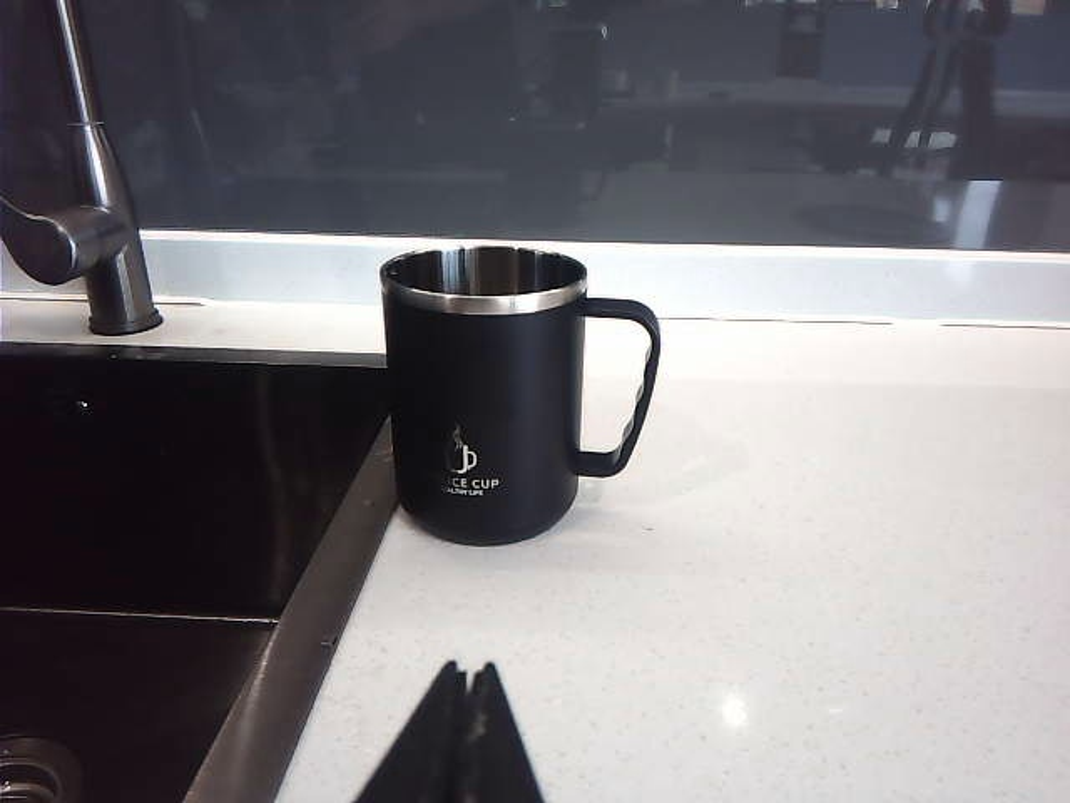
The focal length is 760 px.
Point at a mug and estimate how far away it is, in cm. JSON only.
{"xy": [485, 322], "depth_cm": 27.7}
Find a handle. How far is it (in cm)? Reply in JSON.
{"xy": [592, 464], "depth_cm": 33.5}
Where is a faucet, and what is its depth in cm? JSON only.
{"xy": [91, 241], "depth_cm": 49.9}
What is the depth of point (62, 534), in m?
0.384
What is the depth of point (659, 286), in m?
0.599
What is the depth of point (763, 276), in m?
0.592
